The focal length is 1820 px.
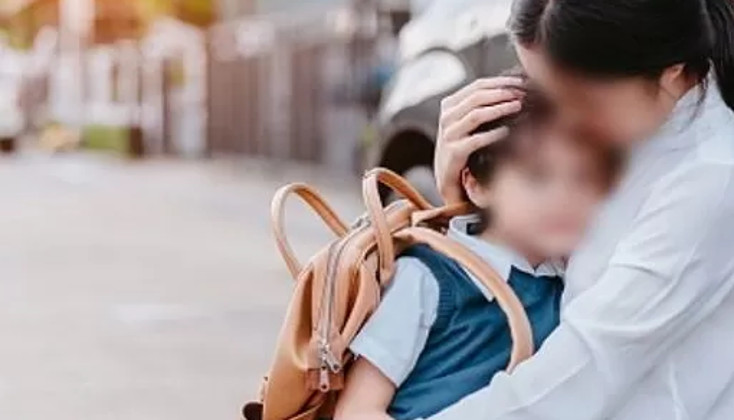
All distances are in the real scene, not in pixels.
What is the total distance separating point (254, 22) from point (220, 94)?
90.9 inches

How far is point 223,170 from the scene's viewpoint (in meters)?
22.0

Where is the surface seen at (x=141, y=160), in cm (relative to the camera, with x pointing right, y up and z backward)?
(-322, 71, -2617)

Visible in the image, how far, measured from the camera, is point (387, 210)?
2479 millimetres

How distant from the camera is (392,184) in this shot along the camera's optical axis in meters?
2.51

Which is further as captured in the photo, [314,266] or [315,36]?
[315,36]

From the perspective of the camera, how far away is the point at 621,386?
7.10ft

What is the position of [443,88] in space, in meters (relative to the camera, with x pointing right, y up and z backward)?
(0.21, 0.33, -4.99)

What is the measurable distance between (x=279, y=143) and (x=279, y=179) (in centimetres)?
122

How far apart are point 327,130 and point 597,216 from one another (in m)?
16.1

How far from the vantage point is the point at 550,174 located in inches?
89.6

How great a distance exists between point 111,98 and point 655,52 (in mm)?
29677

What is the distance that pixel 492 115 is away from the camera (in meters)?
2.29

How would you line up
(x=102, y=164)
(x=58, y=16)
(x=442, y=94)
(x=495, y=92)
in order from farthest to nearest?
(x=58, y=16)
(x=102, y=164)
(x=442, y=94)
(x=495, y=92)

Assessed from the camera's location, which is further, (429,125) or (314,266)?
(429,125)

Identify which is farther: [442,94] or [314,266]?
[442,94]

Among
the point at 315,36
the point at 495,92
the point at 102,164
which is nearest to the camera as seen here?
the point at 495,92

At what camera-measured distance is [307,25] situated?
20104mm

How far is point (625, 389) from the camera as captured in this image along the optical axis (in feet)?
7.14

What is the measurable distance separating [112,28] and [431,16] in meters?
36.7

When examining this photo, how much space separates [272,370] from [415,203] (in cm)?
34

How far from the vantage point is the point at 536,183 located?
7.52 feet

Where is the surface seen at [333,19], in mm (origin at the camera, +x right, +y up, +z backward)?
(-347, 1958, -18752)
